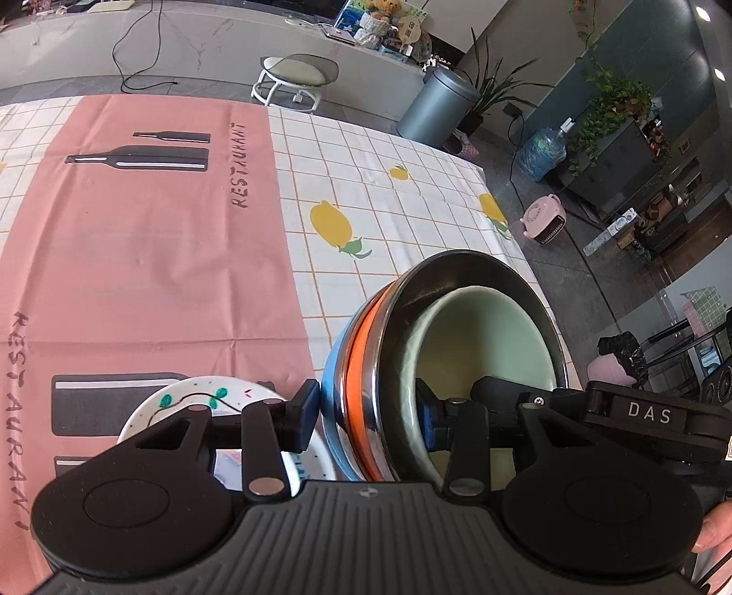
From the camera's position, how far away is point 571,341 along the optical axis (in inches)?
50.63

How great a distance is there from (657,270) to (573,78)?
3.21 metres

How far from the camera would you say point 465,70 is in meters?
1.55

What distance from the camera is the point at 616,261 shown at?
249.1 centimetres

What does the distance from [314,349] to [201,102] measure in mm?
385

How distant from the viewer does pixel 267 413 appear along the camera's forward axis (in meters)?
0.09

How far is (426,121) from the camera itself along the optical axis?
138.8 centimetres

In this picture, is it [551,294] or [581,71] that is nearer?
[551,294]

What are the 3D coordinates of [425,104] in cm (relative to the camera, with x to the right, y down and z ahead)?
(26.7, -91.4, 134.4)

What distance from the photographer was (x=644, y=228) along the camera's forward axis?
131.77 inches

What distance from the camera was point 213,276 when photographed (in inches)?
10.40

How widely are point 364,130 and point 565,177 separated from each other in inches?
96.52

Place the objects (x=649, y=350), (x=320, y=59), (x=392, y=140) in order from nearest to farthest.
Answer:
1. (x=392, y=140)
2. (x=320, y=59)
3. (x=649, y=350)

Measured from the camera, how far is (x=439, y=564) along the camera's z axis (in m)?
0.04

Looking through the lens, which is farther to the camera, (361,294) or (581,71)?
(581,71)

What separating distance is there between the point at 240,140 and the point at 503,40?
190.8 cm

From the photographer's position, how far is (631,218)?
2676 millimetres

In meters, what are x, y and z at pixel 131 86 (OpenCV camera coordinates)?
(-0.913, -0.849, 0.877)

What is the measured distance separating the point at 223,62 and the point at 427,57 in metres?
0.99

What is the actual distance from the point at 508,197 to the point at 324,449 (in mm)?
1873

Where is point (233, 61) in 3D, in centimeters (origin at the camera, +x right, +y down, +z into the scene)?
(-54.2, -99.1, 104.2)

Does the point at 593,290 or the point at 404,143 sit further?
the point at 593,290

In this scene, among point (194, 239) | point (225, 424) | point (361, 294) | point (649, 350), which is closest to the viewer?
point (225, 424)
